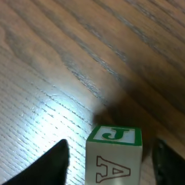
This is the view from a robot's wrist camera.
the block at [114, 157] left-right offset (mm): 4 to the right
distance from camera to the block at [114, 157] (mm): 80
